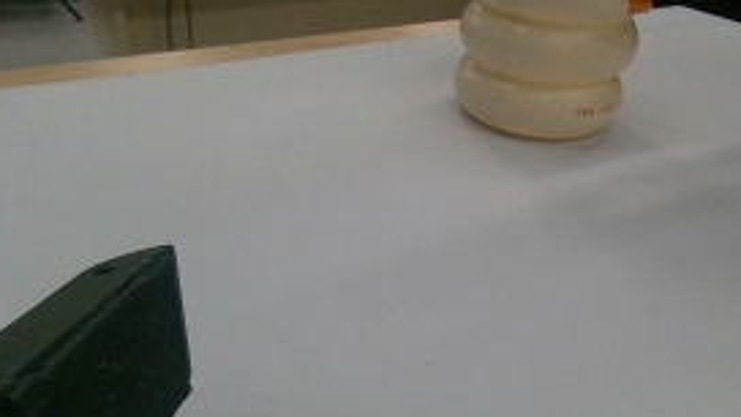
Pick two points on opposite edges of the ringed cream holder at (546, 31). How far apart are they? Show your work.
True span ~ 9.7 cm
Edge pixels: (462, 26), (636, 46)
Span in pixels = sqrt((636 - 462)**2 + (46 - 26)**2) = 175 px
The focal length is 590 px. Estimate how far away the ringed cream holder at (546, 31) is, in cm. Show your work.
Depth = focal length * true span / span in pixels = 590 * 9.7 / 175 = 32.7 cm
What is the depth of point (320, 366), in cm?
19.4
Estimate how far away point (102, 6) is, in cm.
152.9
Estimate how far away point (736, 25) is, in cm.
60.3
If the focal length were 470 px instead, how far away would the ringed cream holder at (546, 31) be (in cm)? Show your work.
Depth = focal length * true span / span in pixels = 470 * 9.7 / 175 = 26.1 cm
